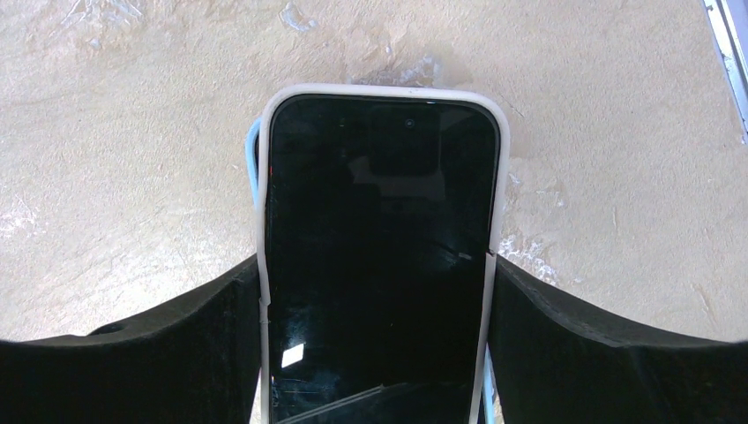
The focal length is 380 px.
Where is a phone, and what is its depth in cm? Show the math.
Position in the image: (383, 162)
Endpoints: (258, 253), (496, 253)
Size in pixels = 496 - 258 = 238 px
True size ≈ 7.7 cm
Depth = focal length × true size / size in pixels = 380 × 7.7 / 238 = 12.3 cm
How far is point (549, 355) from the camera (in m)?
0.087
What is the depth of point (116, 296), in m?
0.170
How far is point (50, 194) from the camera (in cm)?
16.3
